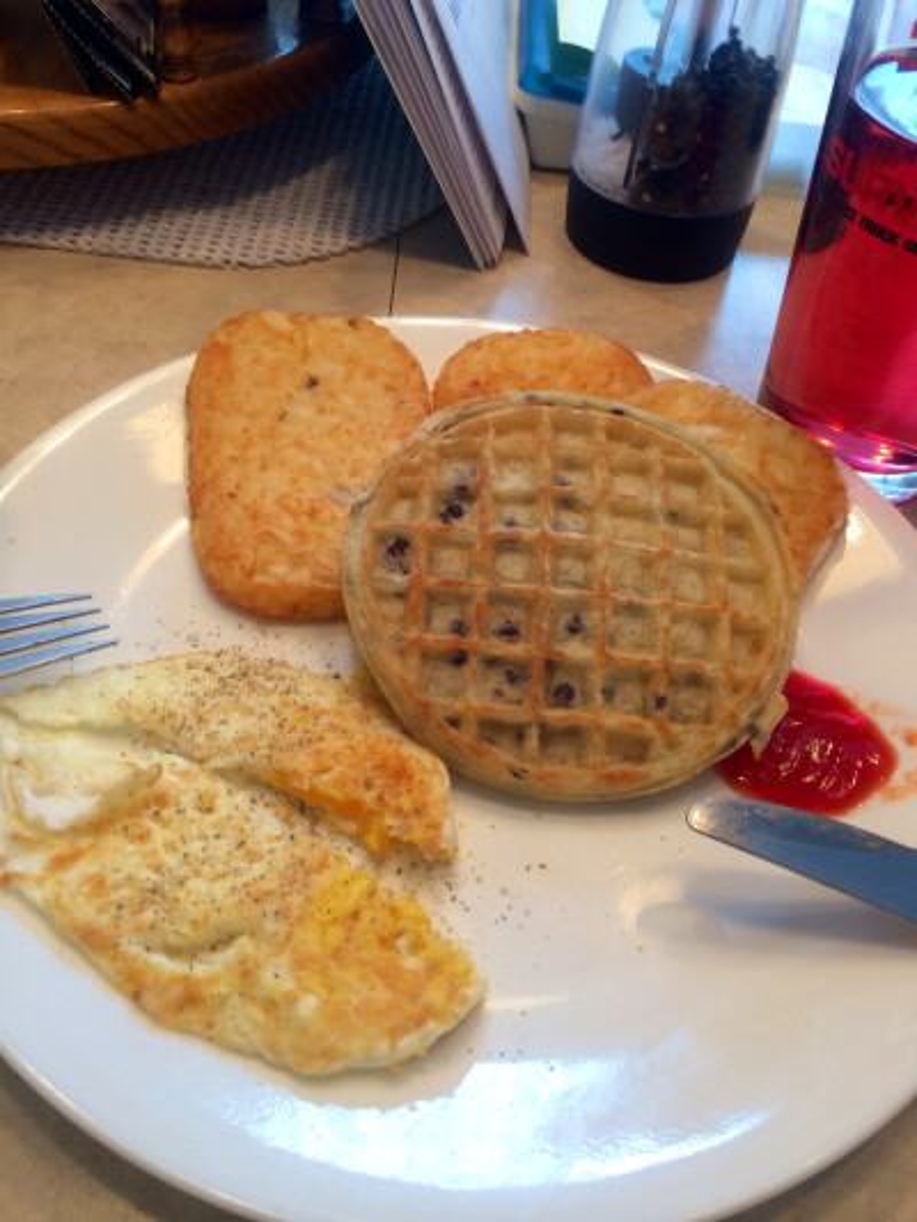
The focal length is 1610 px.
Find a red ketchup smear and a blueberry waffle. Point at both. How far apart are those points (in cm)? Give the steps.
Red ketchup smear: at (814, 753), depth ≈ 35.2 cm
Blueberry waffle: at (569, 594), depth ≈ 35.4 cm
Gap across the image ≈ 6.4 cm
Depth gap = 35.4 − 35.2 = 0.2 cm
Straight-line distance = √(gap across the image² + depth gap²) = √(6.4² + 0.2²) = 6.4 cm
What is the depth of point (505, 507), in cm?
37.0
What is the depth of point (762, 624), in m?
0.356
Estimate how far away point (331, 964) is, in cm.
31.0
